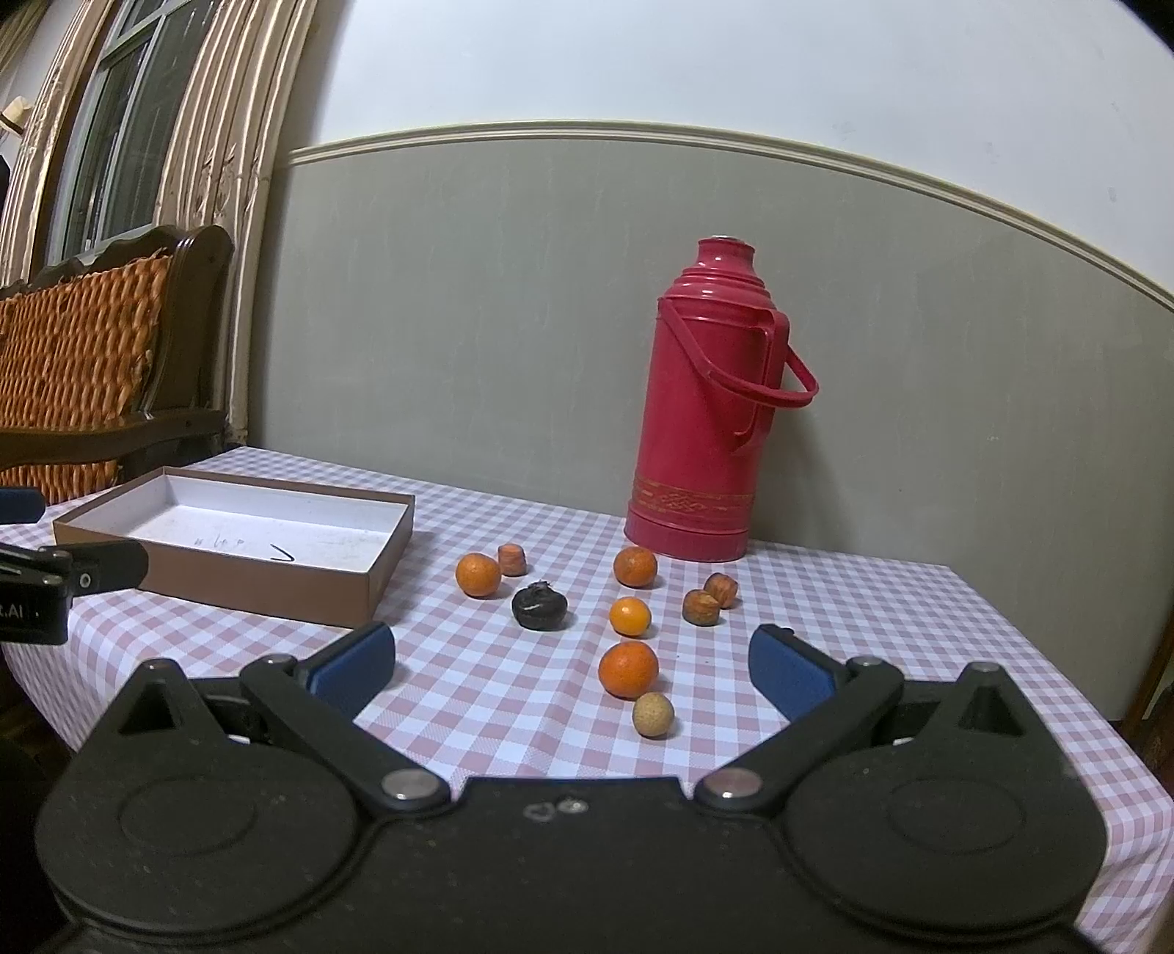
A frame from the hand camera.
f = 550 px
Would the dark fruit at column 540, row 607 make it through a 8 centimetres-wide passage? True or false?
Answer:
True.
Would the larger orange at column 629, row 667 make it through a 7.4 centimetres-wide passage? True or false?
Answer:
True.
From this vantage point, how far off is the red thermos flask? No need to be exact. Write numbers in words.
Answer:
Fifty-six centimetres.
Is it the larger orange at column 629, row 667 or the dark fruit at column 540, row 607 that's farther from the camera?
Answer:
The dark fruit.
